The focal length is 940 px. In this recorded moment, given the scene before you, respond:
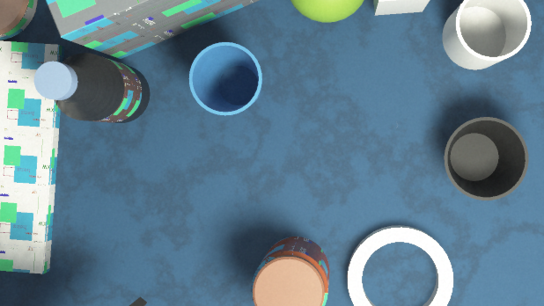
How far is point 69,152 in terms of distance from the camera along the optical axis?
3.205 feet

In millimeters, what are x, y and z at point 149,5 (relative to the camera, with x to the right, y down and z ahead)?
(-101, -122, 779)

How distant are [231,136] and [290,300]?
0.706 feet

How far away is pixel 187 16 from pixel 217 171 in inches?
6.63

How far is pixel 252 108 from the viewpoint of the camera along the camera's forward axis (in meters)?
0.963

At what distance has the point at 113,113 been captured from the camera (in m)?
0.862

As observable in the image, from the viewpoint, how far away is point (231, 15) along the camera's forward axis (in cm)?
96.3

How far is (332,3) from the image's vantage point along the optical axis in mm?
887

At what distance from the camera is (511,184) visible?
87.3 centimetres

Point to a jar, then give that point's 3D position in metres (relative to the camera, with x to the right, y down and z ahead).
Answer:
[291,283], at (0.017, 0.113, 0.815)

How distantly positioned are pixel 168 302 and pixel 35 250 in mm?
144

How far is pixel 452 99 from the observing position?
948 mm

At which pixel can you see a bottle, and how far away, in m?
[94, 88], 0.800 m

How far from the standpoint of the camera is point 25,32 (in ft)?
3.210

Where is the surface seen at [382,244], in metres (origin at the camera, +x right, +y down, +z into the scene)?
(0.109, 0.091, 0.932)

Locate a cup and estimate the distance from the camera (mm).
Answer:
(486,158), 943 mm
